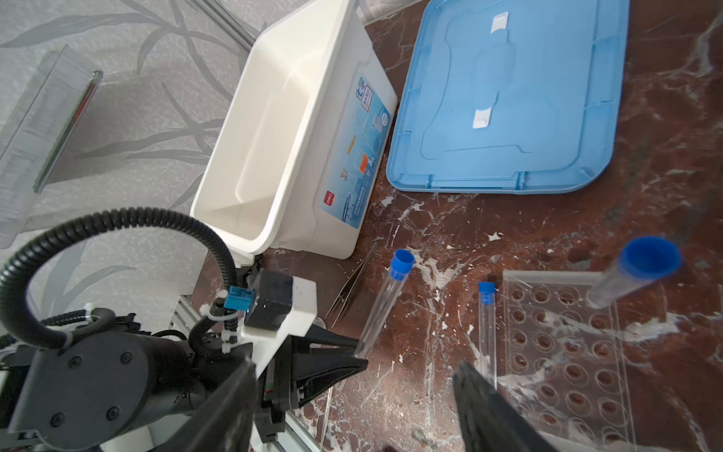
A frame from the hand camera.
Q: Viewing this photo on a small screen that starts at the top and scrolls down, which of the lid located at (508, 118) or the tube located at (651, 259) comes into view first?
A: The lid.
Q: Do you agree or disagree: the gripper isn't to the left of the tube in the wrist camera image.
A: Disagree.
Q: Moving your eyes downward from the top of the picture, which do you hit first: the lid or the tube?
A: The lid.
Q: Is the tube closer to the image's right edge than to its left edge?
A: Yes.
